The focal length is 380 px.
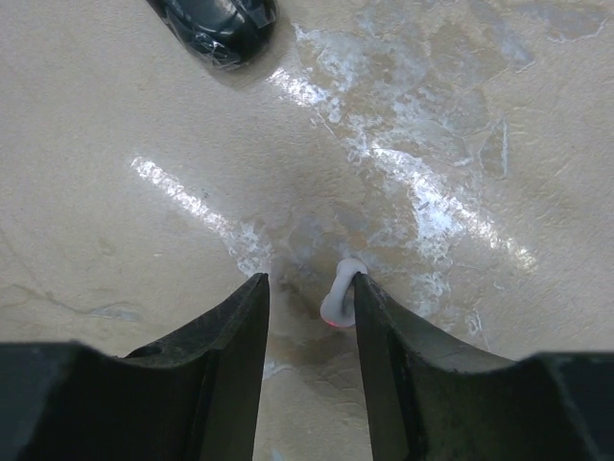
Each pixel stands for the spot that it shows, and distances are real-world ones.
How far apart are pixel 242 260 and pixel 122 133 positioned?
0.253 ft

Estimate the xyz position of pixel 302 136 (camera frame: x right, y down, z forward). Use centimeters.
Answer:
(-0.5, -4.1, 15.6)

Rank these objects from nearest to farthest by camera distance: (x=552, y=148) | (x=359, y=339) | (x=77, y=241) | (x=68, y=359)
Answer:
(x=68, y=359) → (x=359, y=339) → (x=552, y=148) → (x=77, y=241)

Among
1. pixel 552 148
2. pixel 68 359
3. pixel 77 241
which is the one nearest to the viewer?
pixel 68 359

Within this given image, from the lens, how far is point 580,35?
0.141 metres

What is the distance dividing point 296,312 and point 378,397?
7.9 cm

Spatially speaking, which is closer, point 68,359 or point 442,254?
point 68,359

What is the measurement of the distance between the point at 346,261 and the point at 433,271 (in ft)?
0.119

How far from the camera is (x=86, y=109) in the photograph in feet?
0.541

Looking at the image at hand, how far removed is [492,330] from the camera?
15.8 cm

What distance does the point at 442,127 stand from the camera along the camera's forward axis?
15.0cm

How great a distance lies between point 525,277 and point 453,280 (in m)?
0.029

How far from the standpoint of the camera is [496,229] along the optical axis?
153 millimetres

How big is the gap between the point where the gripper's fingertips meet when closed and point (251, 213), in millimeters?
40

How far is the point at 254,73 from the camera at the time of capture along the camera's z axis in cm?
15.5

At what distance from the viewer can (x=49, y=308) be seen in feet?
0.588

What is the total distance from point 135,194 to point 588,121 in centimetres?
18.9

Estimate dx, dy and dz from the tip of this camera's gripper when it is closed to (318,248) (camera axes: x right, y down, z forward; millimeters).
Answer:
(3, -13, 12)

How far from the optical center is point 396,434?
0.072 meters

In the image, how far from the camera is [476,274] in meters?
0.156

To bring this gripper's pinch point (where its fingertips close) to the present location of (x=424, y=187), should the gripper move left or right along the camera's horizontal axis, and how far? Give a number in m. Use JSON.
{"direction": "right", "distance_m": 0.046}

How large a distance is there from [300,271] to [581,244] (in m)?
0.115

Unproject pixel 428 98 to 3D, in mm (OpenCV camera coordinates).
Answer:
(45, -55, 149)

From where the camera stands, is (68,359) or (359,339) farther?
(359,339)

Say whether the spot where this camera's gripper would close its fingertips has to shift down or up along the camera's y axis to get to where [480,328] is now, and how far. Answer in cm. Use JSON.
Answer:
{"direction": "down", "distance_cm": 2.1}

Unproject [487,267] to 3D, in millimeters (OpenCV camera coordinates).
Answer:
(71, 13, 155)

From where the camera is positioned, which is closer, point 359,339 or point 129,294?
point 359,339
